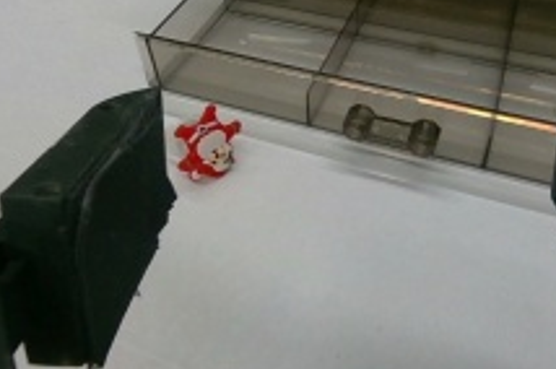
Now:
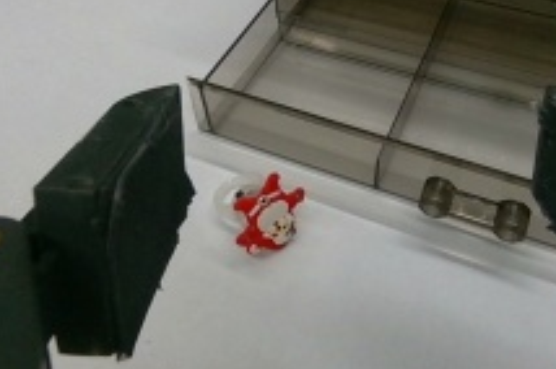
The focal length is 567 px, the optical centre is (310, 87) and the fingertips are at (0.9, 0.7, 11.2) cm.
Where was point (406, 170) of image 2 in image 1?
[335, 108]
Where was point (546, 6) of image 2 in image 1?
out of view
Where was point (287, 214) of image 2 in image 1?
[224, 143]
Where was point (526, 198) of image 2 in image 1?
[438, 119]
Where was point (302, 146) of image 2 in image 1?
[242, 95]
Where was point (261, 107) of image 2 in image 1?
[203, 55]
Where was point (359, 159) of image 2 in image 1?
[293, 103]
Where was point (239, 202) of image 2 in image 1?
[179, 130]
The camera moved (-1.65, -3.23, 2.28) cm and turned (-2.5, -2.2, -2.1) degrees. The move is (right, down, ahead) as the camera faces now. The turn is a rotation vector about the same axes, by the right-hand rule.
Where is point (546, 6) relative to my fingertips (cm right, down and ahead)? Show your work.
Match in image 1: out of view, so can't triangulate
Depth by eye: about 22.2 cm
Right of the camera = (x - centre x) * depth / focal length = (546 - 310) * 22.2 / 567 = 9.2 cm
Down from the camera = (y - centre y) * depth / focal length = (6 - 87) * 22.2 / 567 = -3.2 cm
From the fingertips = (right, down, depth) - fingertips = (9.2, -3.2, 22.2) - (0.9, 0.7, 11.2) = (8.3, -3.9, 11.0) cm
Between the fingers? no
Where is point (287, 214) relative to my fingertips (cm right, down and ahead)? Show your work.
Match in image 1: (224, 143)
Lens distortion: small
With the camera's turn undone = (224, 143) rotated by (2.5, 2.2, 2.1) degrees = (245, 115)
Disparity in y = 115 - 214 = -99 px
Pixels from centre = 115 - 87 = 28 px
Depth = (focal length * move down - pixels from centre * move ahead) / disparity = (567 * (-3.23) - 28 * 2.28) / (-99) = (-1831.41 - 63.84) / (-99) = -1895.25 / (-99) = 19.1 cm
Right of the camera = (x - centre x) * depth / focal length = (287 - 310) * 19.1 / 567 = -0.8 cm
Down from the camera = (y - centre y) * depth / focal length = (214 - 87) * 19.1 / 567 = 4.3 cm
From the fingertips = (right, down, depth) - fingertips = (-0.8, 4.3, 19.1) - (0.9, 0.7, 11.2) = (-1.7, 3.6, 7.9) cm
Between the fingers? no
